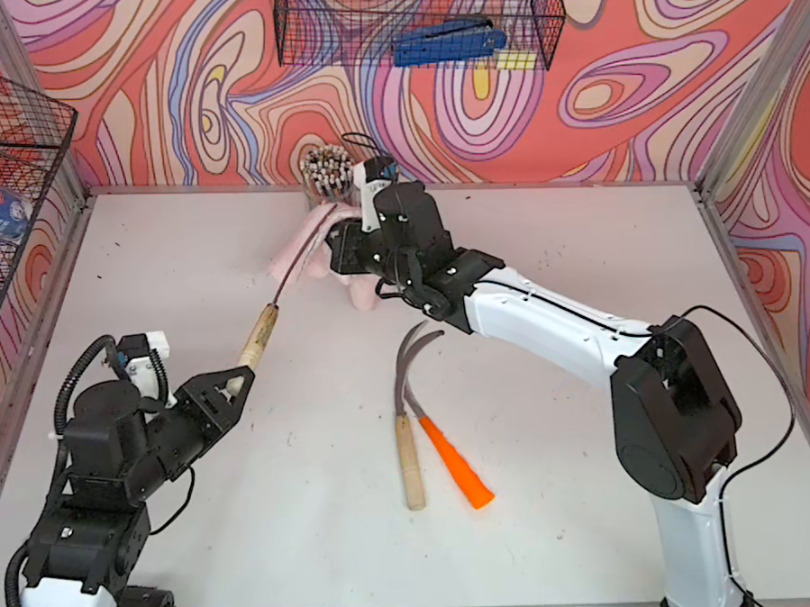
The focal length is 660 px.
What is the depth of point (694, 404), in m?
0.551
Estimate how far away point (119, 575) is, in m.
0.550
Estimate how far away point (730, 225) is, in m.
1.219
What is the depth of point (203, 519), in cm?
87.5
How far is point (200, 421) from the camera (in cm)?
66.6
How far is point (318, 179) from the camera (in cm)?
99.1
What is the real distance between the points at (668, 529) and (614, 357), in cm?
19.3
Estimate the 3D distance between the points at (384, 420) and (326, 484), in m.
0.123
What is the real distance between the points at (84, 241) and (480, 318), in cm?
78.8
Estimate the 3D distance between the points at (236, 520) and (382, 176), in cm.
50.4
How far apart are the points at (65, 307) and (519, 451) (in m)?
0.736
